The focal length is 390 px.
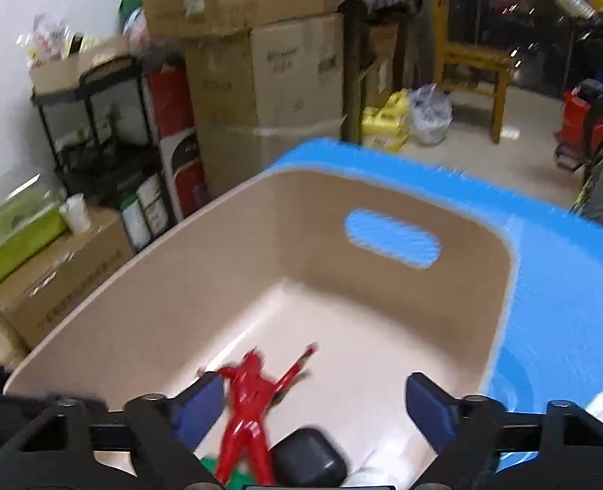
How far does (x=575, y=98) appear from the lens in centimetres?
158.0

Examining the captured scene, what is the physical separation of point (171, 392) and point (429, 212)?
0.238m

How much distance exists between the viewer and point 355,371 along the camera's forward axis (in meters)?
0.296

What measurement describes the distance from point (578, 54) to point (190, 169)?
9.209 feet

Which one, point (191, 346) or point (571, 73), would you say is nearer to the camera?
point (191, 346)

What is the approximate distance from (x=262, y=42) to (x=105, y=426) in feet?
2.954

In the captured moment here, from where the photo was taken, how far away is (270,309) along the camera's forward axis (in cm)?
35.2

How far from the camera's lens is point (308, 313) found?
34.7 cm

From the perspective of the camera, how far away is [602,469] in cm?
4.6

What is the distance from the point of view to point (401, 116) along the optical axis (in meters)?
1.503

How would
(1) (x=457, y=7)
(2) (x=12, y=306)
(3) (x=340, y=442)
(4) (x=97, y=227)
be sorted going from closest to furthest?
(3) (x=340, y=442) < (2) (x=12, y=306) < (4) (x=97, y=227) < (1) (x=457, y=7)

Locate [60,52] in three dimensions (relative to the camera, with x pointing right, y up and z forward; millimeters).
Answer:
(-614, 507, 773)

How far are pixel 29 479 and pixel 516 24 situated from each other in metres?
3.283

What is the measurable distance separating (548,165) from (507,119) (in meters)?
0.576

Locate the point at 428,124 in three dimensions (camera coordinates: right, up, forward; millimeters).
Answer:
(543, 539, 1601)

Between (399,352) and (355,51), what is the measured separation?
108.4 centimetres

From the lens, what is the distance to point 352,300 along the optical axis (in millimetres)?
347

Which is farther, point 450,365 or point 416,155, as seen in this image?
point 416,155

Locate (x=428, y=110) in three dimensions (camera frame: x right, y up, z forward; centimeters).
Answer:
(55.6, 61.5, 162.0)

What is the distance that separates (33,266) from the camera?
0.805 m

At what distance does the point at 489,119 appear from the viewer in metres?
1.957

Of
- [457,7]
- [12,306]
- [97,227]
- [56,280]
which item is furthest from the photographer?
[457,7]
